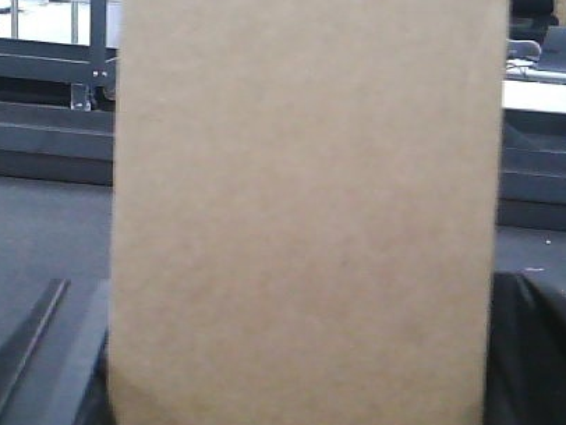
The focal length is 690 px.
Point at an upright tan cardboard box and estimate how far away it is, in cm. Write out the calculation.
Position in the image: (306, 156)
Edge pixels: (115, 149), (498, 161)
Apparent size = √((498 − 115)² + (161 − 149)²) = 383 px
True size ≈ 5.1 cm
Distance = focal length × true size ÷ apparent size = 690 × 5.1 ÷ 383 = 9.2 cm
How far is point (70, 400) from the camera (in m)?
0.08
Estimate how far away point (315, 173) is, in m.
0.09
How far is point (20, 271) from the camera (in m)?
0.75
